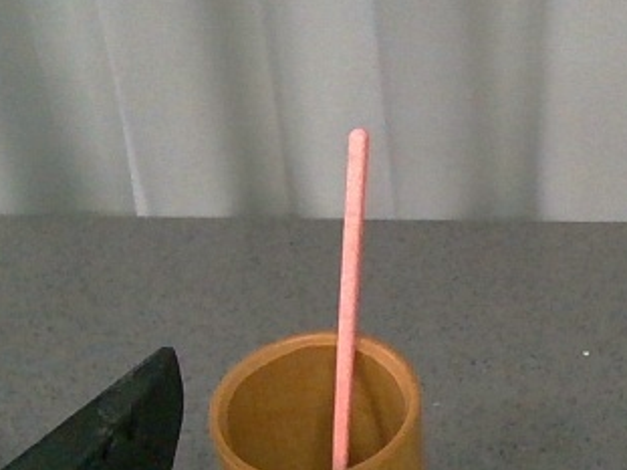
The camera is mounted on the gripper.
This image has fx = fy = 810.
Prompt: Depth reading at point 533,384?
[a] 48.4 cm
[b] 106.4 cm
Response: [a]

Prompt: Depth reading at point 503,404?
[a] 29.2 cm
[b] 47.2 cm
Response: [b]

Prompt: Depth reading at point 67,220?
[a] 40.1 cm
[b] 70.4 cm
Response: [b]

